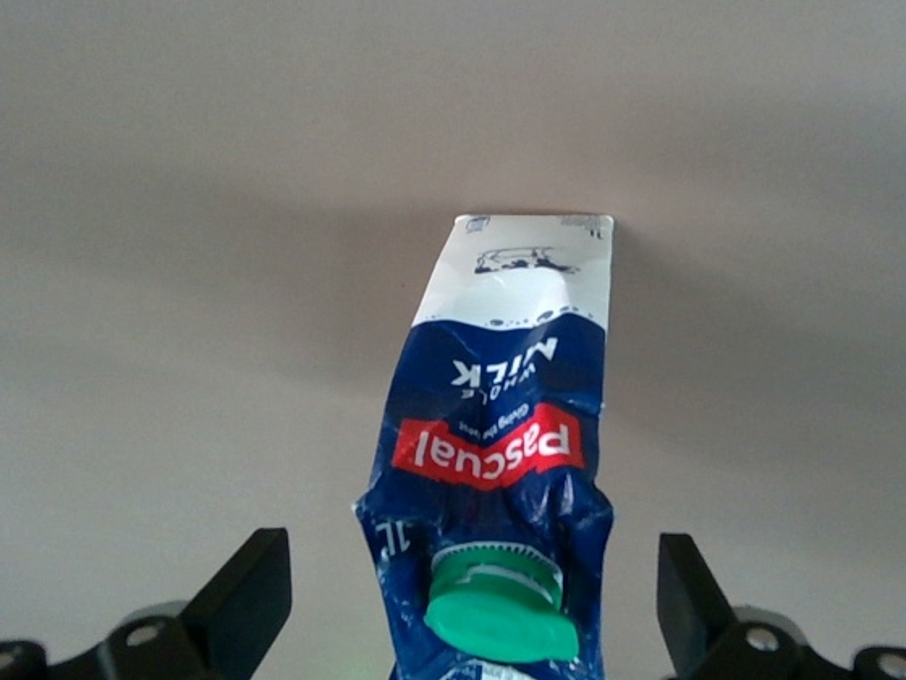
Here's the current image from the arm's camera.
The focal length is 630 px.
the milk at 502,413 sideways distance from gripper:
right by 6 mm
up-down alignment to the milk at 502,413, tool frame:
up by 34 mm
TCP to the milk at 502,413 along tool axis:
8 mm
